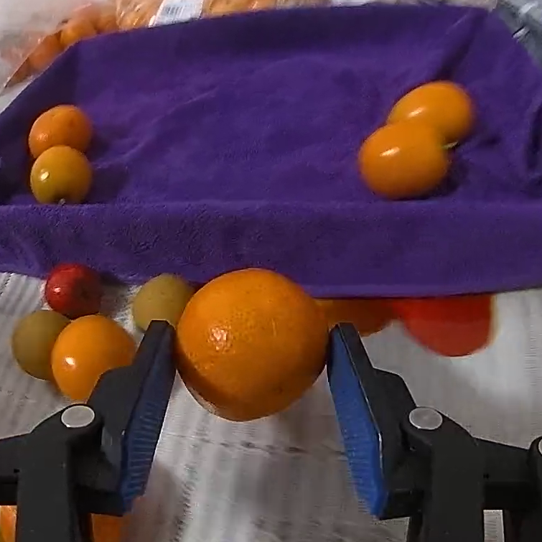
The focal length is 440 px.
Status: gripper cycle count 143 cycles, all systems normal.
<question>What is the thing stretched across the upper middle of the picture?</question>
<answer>It is a purple towel or cloth that seems to be lining a tray.</answer>
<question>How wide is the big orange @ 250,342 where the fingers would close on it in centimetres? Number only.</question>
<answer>3.6</answer>
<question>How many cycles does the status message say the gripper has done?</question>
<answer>143 cycles</answer>
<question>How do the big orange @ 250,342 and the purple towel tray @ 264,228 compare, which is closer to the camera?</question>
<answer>big orange</answer>
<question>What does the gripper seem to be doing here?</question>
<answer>It seems to be picking up an orange, perhaps to move or sort it.</answer>
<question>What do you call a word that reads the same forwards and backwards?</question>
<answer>It is called a palindrome.</answer>
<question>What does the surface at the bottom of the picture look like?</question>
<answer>It is a pale, whitish surface with faint grey markings.</answer>
